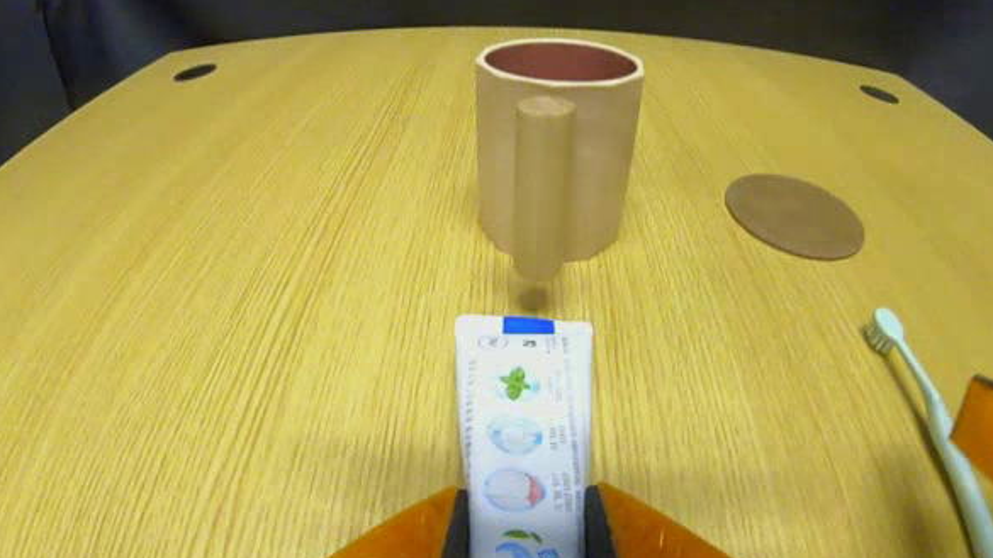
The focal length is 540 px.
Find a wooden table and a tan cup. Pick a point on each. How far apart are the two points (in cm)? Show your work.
Wooden table: pixel (163, 285), depth ≈ 22.6 cm
Tan cup: pixel (559, 153), depth ≈ 17.9 cm
Difference in the image plane ≈ 19.9 cm
Depth difference = 22.6 - 17.9 = 4.7 cm
Total distance = √(difference in the image plane² + depth difference²) = √(19.9² + 4.7²) = 20.4 cm
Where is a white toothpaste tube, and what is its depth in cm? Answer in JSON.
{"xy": [521, 455], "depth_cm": 13.8}
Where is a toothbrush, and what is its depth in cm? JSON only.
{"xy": [958, 468], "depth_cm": 15.1}
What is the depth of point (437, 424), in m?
0.182
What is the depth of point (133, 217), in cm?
26.9
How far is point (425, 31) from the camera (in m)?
0.563
